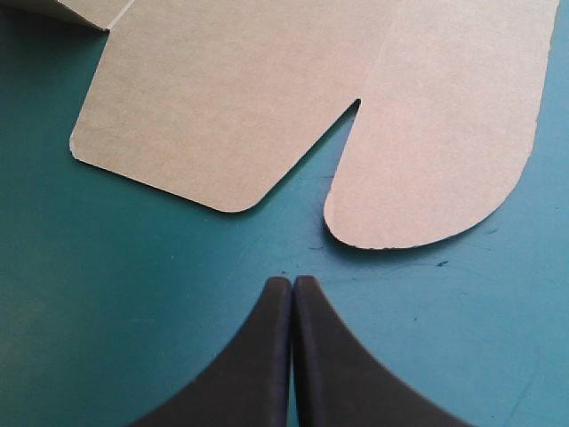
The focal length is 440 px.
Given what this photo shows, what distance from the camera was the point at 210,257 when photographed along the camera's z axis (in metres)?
0.222

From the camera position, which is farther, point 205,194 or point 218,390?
point 205,194

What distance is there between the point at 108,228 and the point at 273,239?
86 mm

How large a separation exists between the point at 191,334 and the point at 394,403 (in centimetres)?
15.7

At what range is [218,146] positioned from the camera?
247 mm

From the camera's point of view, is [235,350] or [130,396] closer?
[235,350]

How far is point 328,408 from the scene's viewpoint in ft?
0.206

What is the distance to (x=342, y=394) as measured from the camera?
6.7 cm

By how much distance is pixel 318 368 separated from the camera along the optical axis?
7.6cm

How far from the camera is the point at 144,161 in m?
0.243

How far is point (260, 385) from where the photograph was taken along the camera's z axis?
70mm

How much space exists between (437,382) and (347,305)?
48mm

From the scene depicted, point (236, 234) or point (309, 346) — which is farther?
point (236, 234)

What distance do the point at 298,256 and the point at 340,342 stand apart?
0.437 feet

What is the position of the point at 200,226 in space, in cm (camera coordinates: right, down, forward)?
(-4.4, 1.8, 23.0)

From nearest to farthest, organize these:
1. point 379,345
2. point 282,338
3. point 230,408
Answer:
1. point 230,408
2. point 282,338
3. point 379,345

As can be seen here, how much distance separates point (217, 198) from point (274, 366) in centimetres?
16.2

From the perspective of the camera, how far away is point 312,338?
0.283ft

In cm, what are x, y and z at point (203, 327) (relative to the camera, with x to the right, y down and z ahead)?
(-3.8, 6.3, 20.7)

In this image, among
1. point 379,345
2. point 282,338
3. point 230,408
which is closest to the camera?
point 230,408

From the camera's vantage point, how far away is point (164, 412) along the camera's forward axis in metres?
0.062

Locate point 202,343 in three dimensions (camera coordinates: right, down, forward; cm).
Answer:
(-3.7, 7.0, 20.3)

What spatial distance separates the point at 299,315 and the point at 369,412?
0.117ft
